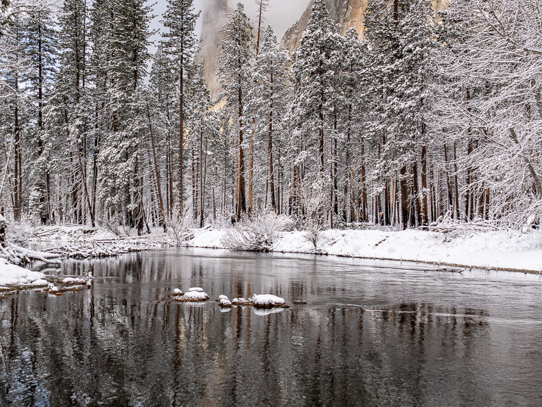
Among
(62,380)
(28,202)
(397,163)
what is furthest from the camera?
(28,202)

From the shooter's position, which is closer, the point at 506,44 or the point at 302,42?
the point at 506,44

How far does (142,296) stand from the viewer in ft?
41.3

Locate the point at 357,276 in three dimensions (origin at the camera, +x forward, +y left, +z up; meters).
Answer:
(18.46, -2.81, -2.58)

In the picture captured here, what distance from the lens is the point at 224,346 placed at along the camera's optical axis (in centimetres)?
777

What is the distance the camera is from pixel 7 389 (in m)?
5.15

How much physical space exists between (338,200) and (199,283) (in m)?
29.7

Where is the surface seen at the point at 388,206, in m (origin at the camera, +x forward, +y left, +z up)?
(55.91, -11.52, -0.44)

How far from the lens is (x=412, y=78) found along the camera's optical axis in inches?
1333

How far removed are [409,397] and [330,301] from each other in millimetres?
6713

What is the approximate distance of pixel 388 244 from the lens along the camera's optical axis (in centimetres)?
2813

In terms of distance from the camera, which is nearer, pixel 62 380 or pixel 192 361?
pixel 62 380

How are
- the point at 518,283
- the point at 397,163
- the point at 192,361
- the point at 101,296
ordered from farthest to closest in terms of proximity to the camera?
the point at 397,163
the point at 518,283
the point at 101,296
the point at 192,361

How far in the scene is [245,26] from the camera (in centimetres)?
4287

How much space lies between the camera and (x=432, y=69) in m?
33.4

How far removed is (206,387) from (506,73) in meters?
21.1

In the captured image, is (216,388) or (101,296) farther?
(101,296)

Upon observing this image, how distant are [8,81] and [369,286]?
22.6 metres

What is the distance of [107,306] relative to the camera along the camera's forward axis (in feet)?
35.7

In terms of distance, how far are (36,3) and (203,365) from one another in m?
17.1

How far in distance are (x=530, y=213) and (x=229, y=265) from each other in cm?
1195

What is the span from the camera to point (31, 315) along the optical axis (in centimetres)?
956

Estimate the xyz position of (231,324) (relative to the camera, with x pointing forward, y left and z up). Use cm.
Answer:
(950, 82, -231)
